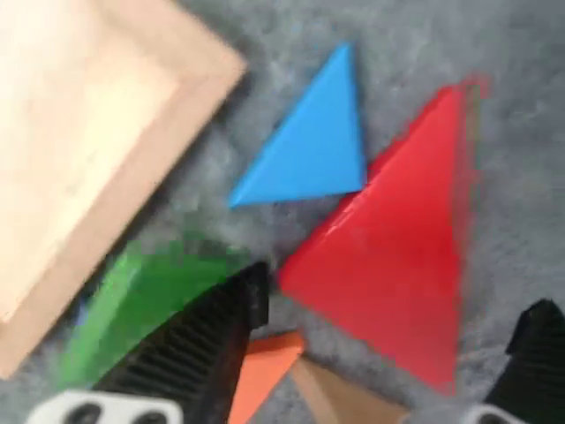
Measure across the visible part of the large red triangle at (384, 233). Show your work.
Actual span ≈ 4.2 cm
Edges: (317, 228), (465, 240)
Span in the image = √((465 − 317)² + (240 − 228)²) = 148 px
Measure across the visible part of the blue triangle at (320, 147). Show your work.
Actual span ≈ 2.5 cm
Edges: (283, 121), (366, 180)
Span in the image = √((366 − 283)² + (180 − 121)²) = 102 px
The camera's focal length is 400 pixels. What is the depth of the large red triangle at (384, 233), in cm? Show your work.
Depth = focal length × actual span / span in the image = 400 × 4.2 / 148 = 11.4 cm
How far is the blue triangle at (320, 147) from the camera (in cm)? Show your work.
Depth = focal length × actual span / span in the image = 400 × 2.5 / 102 = 9.8 cm
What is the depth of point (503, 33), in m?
0.09
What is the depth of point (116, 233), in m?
0.10
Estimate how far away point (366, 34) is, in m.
0.09
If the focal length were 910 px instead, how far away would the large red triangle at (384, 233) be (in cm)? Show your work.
Depth = focal length × actual span / span in the image = 910 × 4.2 / 148 = 25.8 cm
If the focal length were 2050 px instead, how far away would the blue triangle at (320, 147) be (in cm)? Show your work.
Depth = focal length × actual span / span in the image = 2050 × 2.5 / 102 = 50.2 cm
